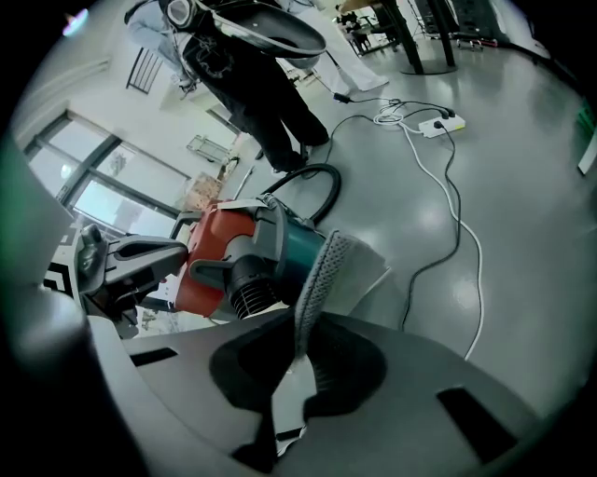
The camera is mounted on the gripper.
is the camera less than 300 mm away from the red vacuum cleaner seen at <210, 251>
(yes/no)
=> yes
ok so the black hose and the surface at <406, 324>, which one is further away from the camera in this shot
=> Given the black hose and the surface at <406, 324>, the farther one from the lens is the black hose.
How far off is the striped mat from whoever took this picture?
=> I'd need a view that shows the striped mat, and this one doesn't.
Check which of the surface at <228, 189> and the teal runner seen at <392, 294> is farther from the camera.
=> I don't see a teal runner.
